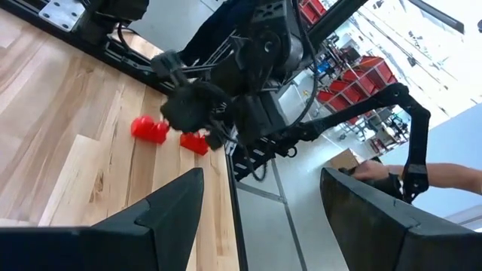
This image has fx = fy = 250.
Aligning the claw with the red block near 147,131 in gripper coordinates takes 19.0 cm left and 9.0 cm down.
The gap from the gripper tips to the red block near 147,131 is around 39.9 cm.
